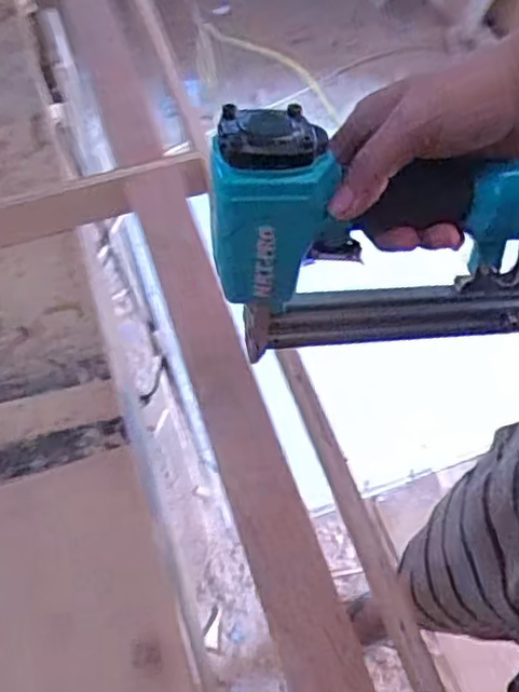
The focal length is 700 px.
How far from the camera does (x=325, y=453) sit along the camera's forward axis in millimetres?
541

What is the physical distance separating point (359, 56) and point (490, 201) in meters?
2.361

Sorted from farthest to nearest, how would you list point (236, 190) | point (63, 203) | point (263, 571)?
1. point (63, 203)
2. point (263, 571)
3. point (236, 190)

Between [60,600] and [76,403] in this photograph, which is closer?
[60,600]

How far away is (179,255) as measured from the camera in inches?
30.96

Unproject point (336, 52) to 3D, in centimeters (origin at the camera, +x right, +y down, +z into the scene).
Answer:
(26.5, -101.2, 244.1)

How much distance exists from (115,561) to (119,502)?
0.047 m

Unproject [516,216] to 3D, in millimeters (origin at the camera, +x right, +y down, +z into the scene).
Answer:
(156, -79, 425)

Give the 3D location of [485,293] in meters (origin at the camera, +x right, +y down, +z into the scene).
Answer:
(0.154, -0.036, 0.477)

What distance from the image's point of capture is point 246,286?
0.417 meters

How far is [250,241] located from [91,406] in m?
0.280

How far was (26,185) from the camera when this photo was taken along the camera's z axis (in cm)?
71.3

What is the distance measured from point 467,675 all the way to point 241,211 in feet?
3.626

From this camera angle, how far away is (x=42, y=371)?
2.067 ft

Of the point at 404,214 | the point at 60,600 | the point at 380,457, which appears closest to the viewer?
the point at 404,214

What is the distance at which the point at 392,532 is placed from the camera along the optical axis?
4.451 feet

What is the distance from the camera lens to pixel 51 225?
0.715 meters

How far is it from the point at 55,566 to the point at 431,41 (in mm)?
2396

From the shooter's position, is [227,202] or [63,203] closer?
[227,202]

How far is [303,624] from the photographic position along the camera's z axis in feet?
1.502

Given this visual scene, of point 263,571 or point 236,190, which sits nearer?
point 236,190

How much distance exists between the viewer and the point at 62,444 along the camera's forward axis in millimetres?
590

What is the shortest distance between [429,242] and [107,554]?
35.3 centimetres
